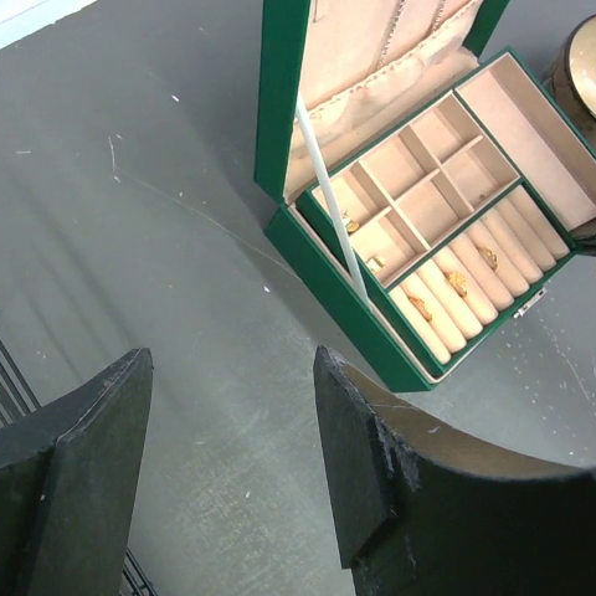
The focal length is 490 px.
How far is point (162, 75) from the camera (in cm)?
42.9
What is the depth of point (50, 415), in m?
0.093
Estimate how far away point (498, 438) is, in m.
0.402
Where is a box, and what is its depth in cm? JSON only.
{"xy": [462, 179], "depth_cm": 37.1}
